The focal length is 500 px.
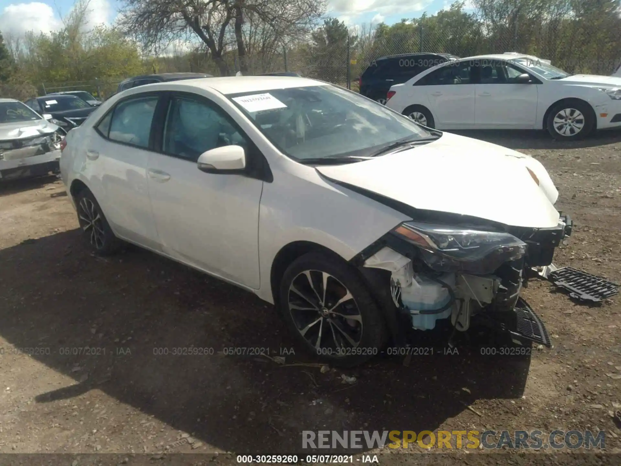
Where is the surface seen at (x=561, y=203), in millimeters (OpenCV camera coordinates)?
(2825, -330, 5645)

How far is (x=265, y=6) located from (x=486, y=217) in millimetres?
19046

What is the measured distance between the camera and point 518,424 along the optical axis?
8.48 feet

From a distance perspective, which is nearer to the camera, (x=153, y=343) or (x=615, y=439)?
(x=615, y=439)

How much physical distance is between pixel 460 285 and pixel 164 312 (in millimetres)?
2382

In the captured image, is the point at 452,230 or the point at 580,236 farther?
the point at 580,236

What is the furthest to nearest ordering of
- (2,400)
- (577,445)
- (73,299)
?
1. (73,299)
2. (2,400)
3. (577,445)

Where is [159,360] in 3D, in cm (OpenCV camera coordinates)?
(-102, 86, 338)

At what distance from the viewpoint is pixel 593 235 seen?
471cm

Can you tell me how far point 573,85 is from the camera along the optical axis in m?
8.59

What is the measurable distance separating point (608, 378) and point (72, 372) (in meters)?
3.33

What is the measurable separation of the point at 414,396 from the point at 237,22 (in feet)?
64.5

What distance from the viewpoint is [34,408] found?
3035 mm

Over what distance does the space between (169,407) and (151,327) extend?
0.98 metres

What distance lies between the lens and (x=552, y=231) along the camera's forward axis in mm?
2805

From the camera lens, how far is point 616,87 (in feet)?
27.6

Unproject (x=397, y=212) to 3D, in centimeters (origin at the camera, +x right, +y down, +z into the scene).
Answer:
(46, -11, 266)

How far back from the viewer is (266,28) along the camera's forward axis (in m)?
19.8

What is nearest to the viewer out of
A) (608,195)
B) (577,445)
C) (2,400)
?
(577,445)

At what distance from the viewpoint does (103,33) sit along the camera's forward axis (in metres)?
37.1

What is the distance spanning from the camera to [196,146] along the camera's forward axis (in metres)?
3.69

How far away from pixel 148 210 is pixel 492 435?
298cm
